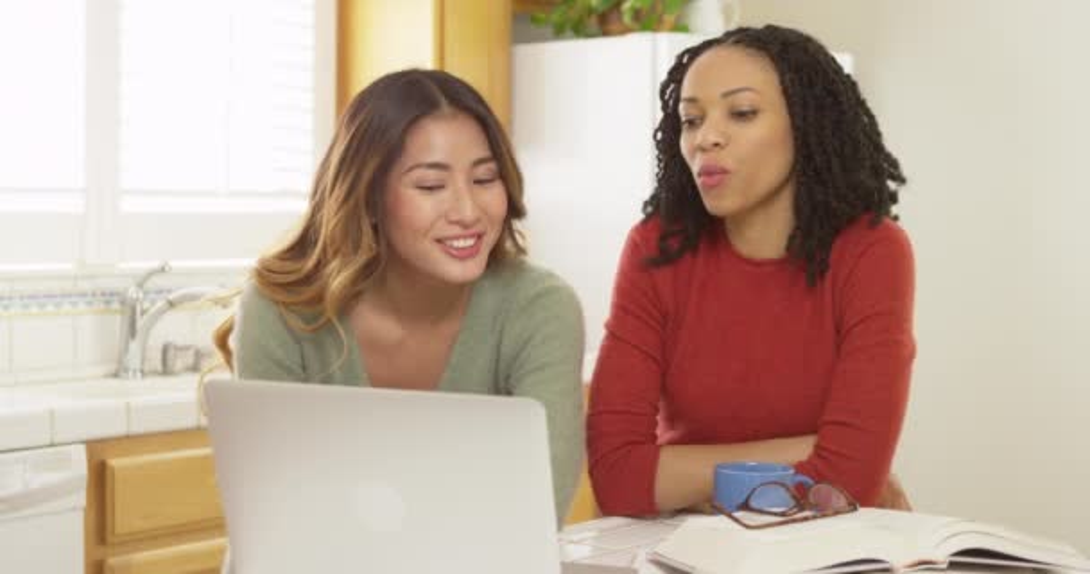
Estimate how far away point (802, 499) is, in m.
1.608
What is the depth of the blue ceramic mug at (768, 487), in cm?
168.5
